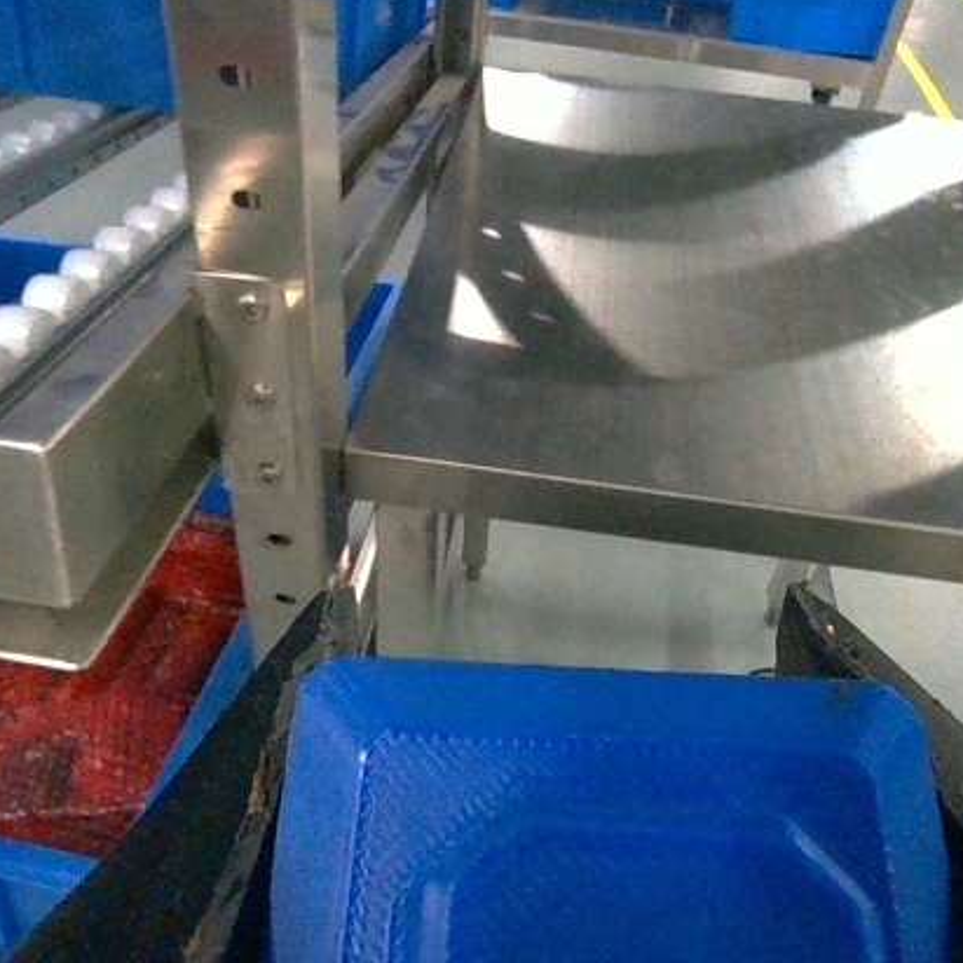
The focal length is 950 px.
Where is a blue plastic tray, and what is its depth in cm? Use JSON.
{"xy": [481, 811], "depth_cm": 6.0}
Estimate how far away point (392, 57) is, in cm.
89.2
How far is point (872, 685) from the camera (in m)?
0.071
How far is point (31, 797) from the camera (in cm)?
69.8
